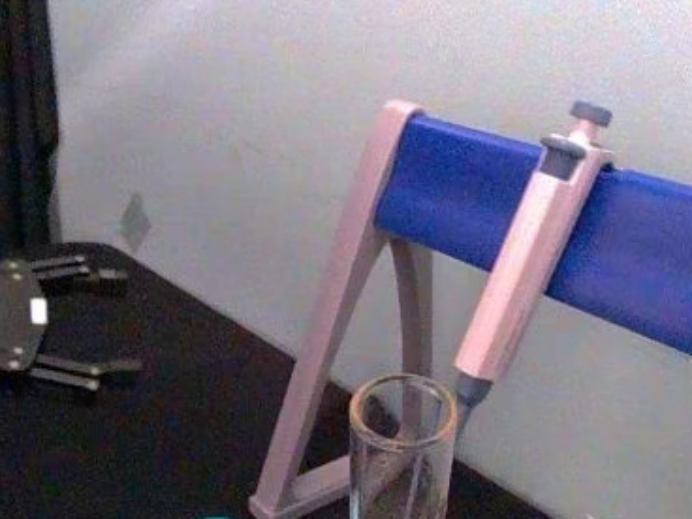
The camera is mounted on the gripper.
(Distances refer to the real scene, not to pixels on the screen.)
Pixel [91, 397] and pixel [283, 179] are 32.5 centimeters apart.
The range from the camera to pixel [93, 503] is 47.7 centimeters.
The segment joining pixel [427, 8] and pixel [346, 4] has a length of 8.2 centimeters.
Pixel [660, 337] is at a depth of 32.2 centimeters.
